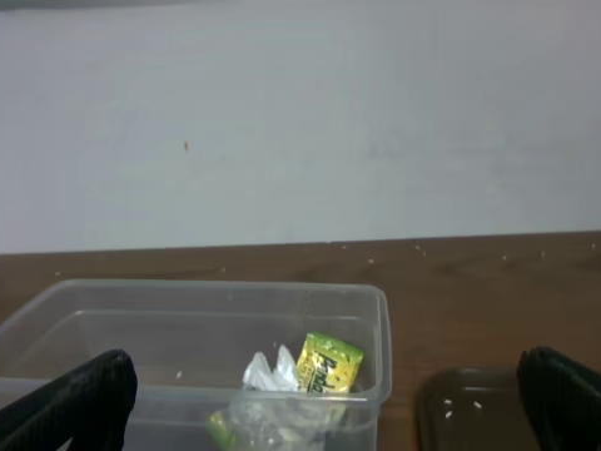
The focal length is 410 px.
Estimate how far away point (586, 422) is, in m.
0.073
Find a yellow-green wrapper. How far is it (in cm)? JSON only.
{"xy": [329, 361], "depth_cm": 38.2}
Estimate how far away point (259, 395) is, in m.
0.258
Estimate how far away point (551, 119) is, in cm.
58.9
